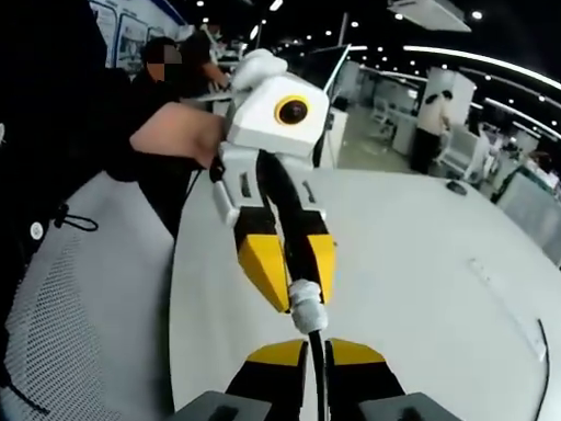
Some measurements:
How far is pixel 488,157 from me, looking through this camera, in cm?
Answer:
216.4
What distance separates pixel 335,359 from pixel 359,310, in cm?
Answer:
23.8
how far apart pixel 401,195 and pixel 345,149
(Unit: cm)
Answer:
300.6
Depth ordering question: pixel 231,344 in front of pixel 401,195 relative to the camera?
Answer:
Yes
